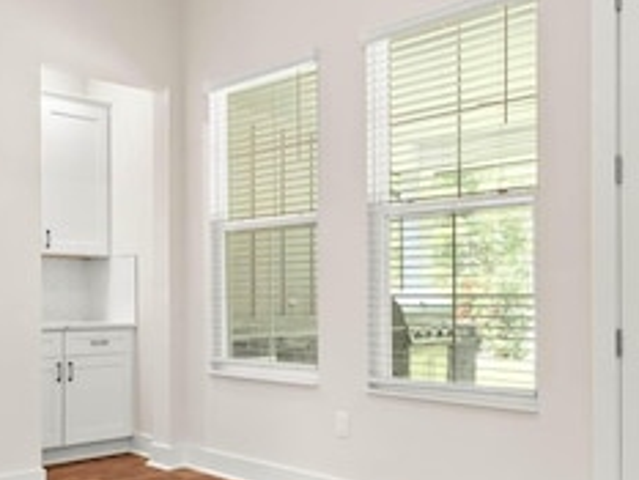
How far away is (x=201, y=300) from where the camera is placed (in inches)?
195

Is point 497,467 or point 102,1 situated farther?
point 102,1

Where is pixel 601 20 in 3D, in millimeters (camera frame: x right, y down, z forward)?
(1051, -813, 3259)

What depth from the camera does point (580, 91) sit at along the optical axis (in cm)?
332

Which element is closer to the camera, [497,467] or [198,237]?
[497,467]

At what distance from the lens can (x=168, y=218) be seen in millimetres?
5019

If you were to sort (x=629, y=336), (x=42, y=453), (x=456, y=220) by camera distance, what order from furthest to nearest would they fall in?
(x=42, y=453) → (x=456, y=220) → (x=629, y=336)

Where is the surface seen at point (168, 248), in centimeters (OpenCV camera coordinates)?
(-97, 6, 500)

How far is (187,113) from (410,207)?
1872mm

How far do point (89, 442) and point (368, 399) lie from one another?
2201 millimetres

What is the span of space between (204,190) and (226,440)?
60.8 inches

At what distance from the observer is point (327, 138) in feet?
14.1

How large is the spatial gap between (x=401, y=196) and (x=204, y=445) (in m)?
2.06

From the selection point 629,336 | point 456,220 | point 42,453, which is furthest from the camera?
point 42,453

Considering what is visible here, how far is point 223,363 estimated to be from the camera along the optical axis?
4.81 m

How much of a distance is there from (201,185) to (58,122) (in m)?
1.28

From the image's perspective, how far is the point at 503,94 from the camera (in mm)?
3614

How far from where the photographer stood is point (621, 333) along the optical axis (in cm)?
311

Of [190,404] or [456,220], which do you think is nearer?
[456,220]

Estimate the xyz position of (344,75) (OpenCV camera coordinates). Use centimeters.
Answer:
(10, -82, 423)

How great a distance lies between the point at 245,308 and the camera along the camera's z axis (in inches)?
189

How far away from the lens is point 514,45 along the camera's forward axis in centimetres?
359

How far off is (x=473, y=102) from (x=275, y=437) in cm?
208
